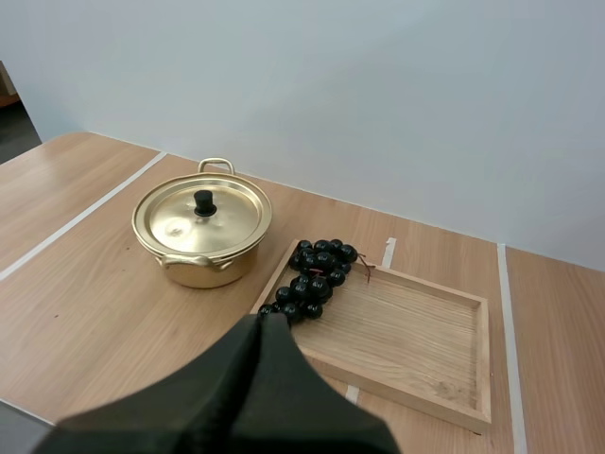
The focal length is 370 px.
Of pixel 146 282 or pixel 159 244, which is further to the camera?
pixel 146 282

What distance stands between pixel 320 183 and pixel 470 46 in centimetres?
29.2

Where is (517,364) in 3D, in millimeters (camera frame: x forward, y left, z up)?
(417, -242, -154)

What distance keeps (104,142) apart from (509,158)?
70.9 centimetres

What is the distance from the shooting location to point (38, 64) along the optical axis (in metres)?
0.666

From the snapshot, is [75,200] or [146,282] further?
[75,200]

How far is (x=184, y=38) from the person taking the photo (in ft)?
1.767

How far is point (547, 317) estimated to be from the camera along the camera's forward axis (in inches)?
18.58

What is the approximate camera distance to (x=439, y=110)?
48.3cm

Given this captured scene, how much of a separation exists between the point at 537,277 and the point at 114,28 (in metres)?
0.739

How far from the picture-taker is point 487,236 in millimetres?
577

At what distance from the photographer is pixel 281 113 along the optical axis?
566 millimetres

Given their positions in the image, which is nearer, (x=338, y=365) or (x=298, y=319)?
(x=338, y=365)

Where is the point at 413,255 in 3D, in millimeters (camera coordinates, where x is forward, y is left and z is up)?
(541, -159, -38)

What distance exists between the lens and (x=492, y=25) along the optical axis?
40.6 cm

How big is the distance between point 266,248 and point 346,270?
0.423 ft

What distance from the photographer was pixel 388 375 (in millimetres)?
385

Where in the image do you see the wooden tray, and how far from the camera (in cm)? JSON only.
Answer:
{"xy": [416, 331], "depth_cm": 43.1}
